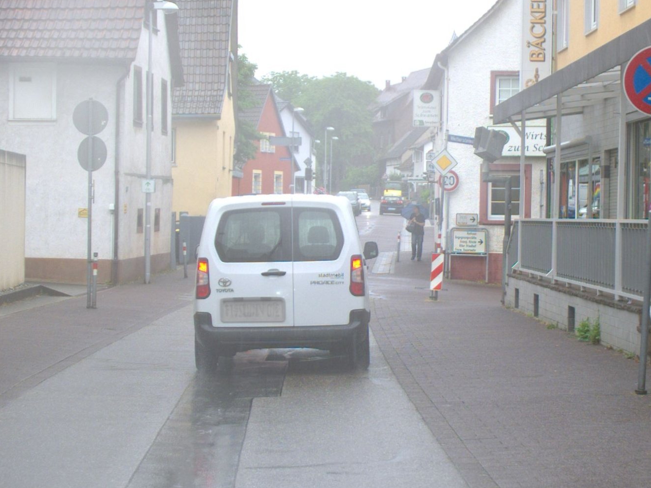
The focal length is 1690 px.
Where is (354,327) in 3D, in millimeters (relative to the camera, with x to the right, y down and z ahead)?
(287, 809, 16426)

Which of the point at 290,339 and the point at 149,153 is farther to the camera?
the point at 149,153

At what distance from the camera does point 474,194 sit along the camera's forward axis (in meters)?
45.5

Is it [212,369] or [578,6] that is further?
[578,6]

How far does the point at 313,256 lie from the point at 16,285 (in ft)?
47.0

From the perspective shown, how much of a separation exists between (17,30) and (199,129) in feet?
51.2

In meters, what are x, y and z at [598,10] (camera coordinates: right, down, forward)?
(4.87, -4.13, 30.19)

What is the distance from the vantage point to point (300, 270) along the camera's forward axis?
16.4 metres

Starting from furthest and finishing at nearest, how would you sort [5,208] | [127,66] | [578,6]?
[127,66]
[578,6]
[5,208]

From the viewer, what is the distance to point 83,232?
38.0 meters

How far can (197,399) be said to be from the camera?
1642 centimetres

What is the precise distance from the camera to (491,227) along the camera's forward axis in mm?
45189

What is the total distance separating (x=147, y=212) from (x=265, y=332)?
22.9 metres

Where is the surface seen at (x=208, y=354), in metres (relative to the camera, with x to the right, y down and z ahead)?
(-1.14, 1.07, 16.46)

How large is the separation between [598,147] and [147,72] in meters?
13.5

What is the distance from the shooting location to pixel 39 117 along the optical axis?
38040 mm

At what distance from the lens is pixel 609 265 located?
20.8m

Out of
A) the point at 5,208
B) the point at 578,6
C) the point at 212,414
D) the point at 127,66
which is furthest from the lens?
the point at 127,66

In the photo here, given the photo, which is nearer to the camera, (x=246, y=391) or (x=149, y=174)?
(x=246, y=391)

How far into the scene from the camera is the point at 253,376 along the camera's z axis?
1638 centimetres

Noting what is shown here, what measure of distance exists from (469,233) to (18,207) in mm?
18335

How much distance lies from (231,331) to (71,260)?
22.2 metres

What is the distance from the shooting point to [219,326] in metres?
16.3
